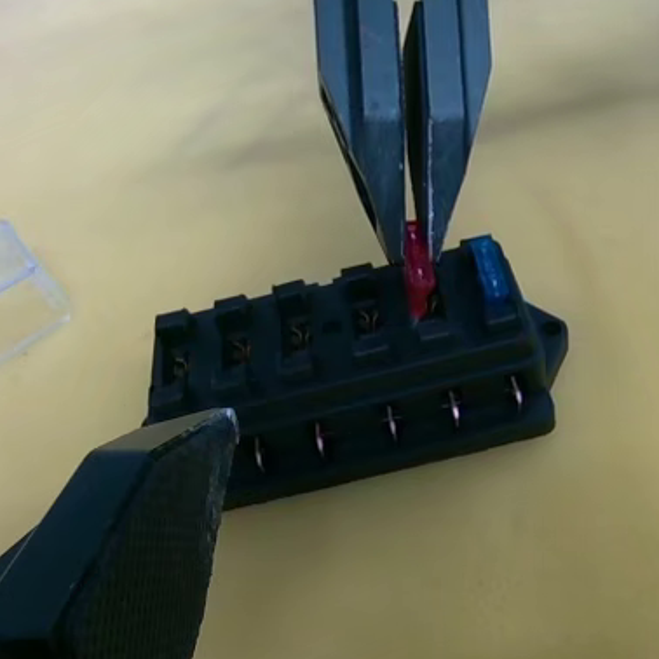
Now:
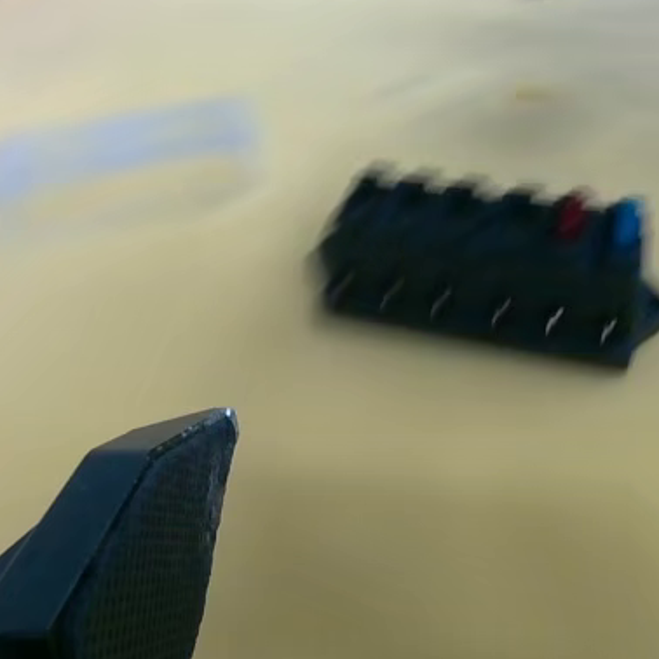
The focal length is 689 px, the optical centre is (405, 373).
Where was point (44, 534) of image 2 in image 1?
on the gripper
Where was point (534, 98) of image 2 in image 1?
hidden
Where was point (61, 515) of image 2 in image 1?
on the gripper
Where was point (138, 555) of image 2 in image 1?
on the gripper
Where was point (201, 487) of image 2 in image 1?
on the gripper
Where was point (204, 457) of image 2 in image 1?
on the gripper
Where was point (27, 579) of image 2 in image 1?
on the gripper
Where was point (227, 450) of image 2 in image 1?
on the gripper
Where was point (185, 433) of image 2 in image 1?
on the gripper
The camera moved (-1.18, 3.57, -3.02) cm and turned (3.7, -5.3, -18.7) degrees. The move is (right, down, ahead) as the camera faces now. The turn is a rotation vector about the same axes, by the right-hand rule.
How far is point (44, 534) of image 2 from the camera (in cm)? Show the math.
Match in image 1: it moves with the camera, so can't triangulate
Depth by eye ≈ 6.4 cm
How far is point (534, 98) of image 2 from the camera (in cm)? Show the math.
Match in image 1: hidden, so can't triangulate
Depth by eye ≈ 30.3 cm
